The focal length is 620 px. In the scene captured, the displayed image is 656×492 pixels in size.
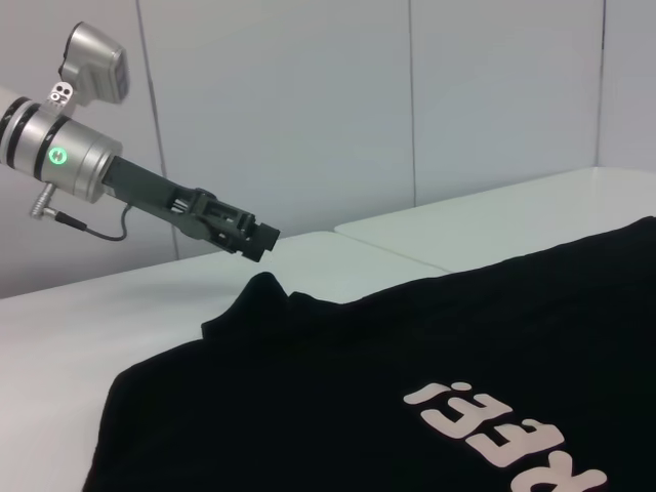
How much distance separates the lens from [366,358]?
478 mm

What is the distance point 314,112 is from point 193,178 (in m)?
0.201

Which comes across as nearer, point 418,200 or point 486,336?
point 486,336

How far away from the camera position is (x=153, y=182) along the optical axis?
543 mm

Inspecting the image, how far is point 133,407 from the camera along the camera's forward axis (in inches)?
16.73

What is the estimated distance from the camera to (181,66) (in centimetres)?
80.7

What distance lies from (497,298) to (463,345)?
10.8 centimetres

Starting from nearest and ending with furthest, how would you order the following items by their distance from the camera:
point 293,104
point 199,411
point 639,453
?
point 639,453 < point 199,411 < point 293,104

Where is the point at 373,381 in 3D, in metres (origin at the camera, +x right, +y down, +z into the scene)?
(0.028, 0.096, 0.444)

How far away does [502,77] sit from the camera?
1.034 meters

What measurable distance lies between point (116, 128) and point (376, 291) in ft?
1.328

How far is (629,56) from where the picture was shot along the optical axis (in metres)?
1.059

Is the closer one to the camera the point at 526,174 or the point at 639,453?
the point at 639,453

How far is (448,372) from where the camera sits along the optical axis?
1.485 feet

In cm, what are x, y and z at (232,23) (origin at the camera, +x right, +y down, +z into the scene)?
(-13.4, -29.5, 82.2)

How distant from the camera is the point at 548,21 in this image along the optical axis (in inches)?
41.12

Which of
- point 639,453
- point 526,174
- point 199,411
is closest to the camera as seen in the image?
point 639,453

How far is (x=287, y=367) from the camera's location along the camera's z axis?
0.466 m

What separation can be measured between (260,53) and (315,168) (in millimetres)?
179

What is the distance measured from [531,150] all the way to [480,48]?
20.9 centimetres

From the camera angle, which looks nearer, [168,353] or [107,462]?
[107,462]

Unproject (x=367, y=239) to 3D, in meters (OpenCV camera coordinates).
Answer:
(0.044, -0.011, 0.826)

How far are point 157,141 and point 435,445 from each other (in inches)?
23.27
